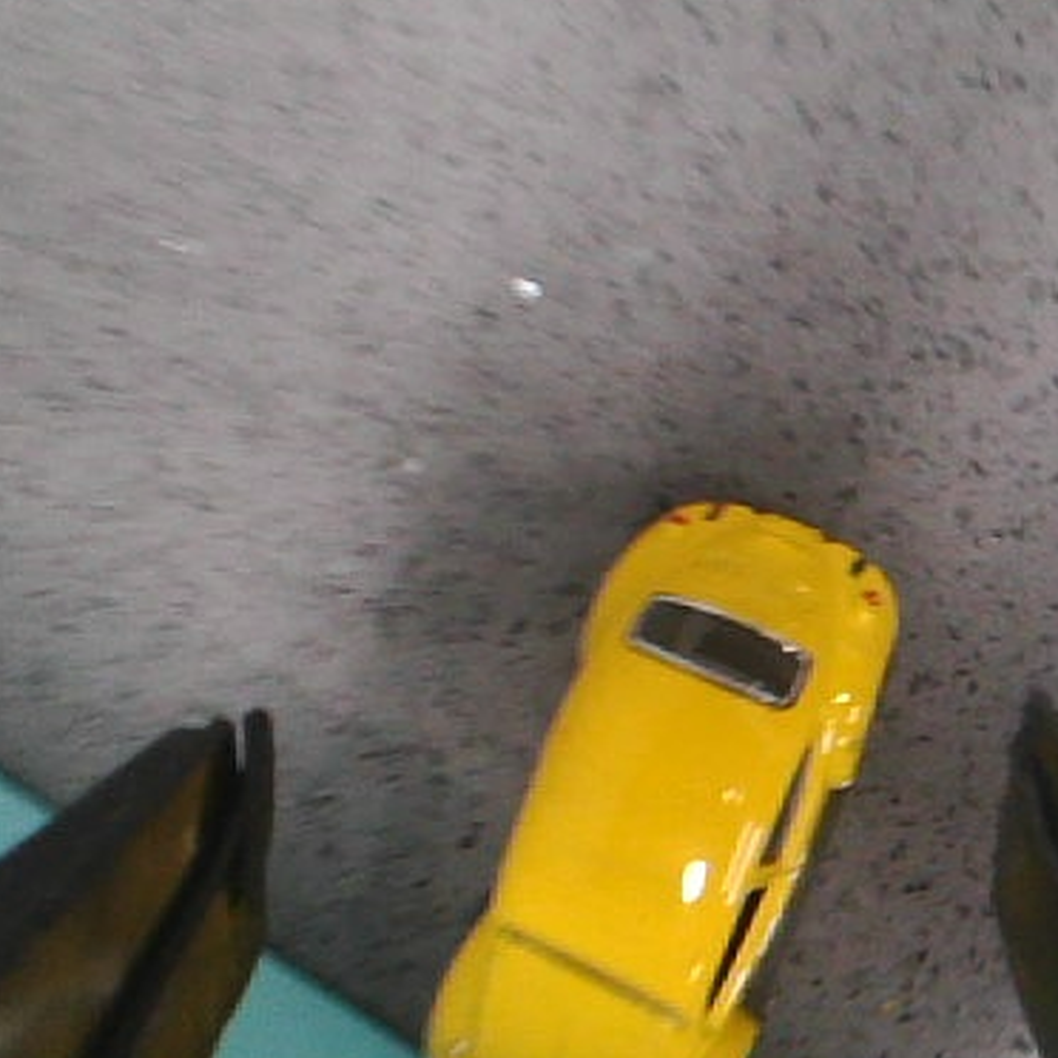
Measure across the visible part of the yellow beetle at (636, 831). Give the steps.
Real span ≈ 4.0 cm
Edge pixels: (530, 788), (788, 892)
Apparent span = sqrt((788 - 530)^2 + (892 - 788)^2) = 278 px
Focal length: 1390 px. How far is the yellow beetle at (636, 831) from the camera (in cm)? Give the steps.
Depth = focal length * real span / apparent span = 1390 * 4.0 / 278 = 20.0 cm
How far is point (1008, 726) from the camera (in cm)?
21.8
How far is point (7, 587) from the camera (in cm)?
26.9
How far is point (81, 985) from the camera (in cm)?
8.1
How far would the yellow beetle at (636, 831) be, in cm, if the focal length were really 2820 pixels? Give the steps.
Depth = focal length * real span / apparent span = 2820 * 4.0 / 278 = 40.6 cm
